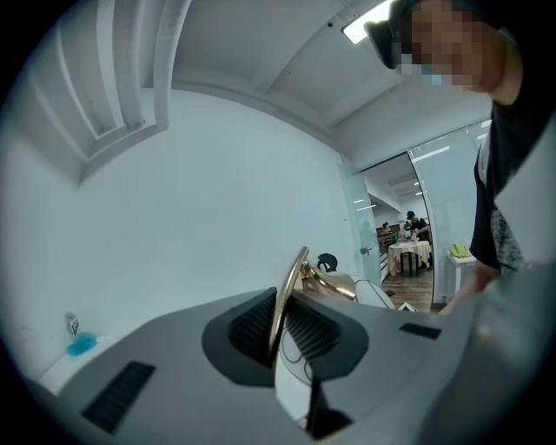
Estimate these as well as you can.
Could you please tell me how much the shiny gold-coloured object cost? Sorry, the photo can't show its price.
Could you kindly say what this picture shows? It shows a gripper holding a shiny gold-coloured object in a white-walled room, with a person leaning in on the right.
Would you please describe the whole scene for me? A wide-angle view looks past a dark gripper holding a shiny gold-coloured object, in a room with white walls and a white ceiling. A person in a dark top and cap leans in on the right, with their face blurred out. Beyond a glass partition, another room with a wooden-looking floor, a cloth-covered table and another person can be seen.
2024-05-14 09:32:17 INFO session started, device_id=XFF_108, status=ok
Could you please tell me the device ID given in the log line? The device ID in the log line is XFF_108.
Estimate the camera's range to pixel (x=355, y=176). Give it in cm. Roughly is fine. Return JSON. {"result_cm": 187}
